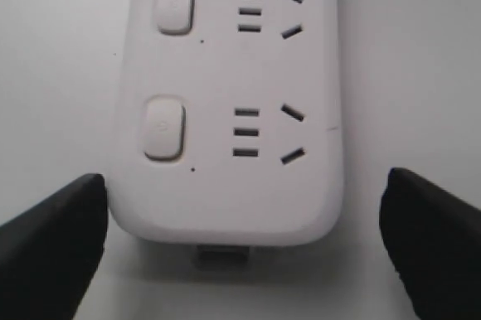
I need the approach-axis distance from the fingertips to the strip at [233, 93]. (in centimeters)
2.1

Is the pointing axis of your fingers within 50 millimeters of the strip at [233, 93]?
Yep.

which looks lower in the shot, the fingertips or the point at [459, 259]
The point at [459, 259].

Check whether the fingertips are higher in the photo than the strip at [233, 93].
Nope.

